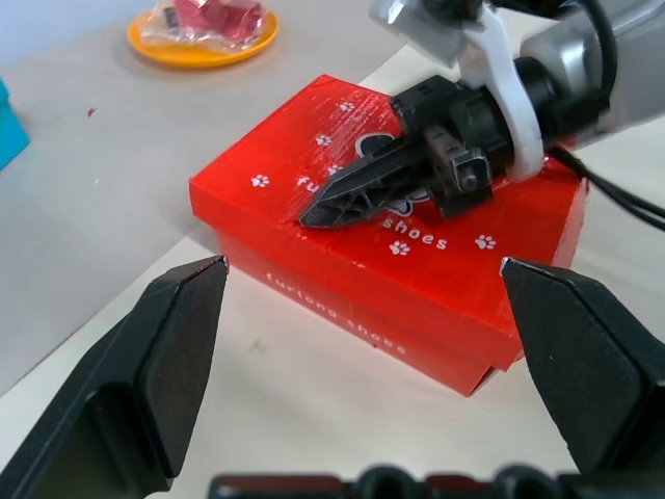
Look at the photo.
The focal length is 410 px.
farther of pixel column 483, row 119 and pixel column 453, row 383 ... Pixel column 453, row 383
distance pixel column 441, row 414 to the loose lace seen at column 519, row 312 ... Not visible
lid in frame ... True
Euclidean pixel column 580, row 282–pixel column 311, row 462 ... 18 centimeters
